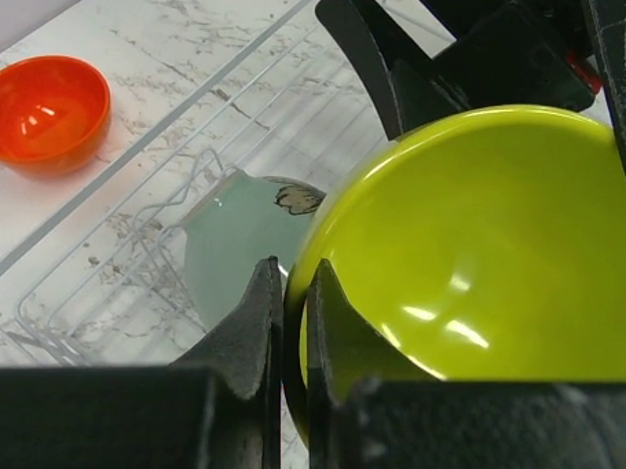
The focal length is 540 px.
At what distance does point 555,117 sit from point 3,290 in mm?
419

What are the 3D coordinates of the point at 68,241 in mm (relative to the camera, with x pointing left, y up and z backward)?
(199, -5, -435)

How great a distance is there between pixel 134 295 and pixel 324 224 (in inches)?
13.15

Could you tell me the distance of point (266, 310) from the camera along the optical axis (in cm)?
10.5

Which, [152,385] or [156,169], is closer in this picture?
[152,385]

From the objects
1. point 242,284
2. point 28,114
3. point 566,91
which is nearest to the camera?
point 566,91

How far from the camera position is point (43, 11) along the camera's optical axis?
0.539 metres

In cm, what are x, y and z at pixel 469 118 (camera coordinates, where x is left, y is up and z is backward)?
(-3.6, 2.6, -12.2)

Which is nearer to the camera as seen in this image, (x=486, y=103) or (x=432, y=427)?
(x=432, y=427)

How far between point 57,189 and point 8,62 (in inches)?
6.60

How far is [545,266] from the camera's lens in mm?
170

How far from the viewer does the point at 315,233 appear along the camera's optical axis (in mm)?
120

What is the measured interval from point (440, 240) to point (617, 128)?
6.1cm

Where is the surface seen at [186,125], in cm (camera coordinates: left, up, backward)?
(11.8, 10.1, -49.5)

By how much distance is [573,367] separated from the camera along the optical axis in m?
0.167

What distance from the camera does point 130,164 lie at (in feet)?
1.550

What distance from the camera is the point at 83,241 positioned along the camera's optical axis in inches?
17.14

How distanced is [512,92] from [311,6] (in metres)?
0.427

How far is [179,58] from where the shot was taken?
53.3cm

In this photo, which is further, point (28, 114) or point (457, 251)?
point (28, 114)

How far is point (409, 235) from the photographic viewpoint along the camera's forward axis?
0.167 m

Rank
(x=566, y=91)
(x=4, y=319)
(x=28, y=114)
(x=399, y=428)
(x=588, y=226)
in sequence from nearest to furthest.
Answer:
1. (x=399, y=428)
2. (x=588, y=226)
3. (x=566, y=91)
4. (x=4, y=319)
5. (x=28, y=114)

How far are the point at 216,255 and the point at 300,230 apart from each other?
53 mm
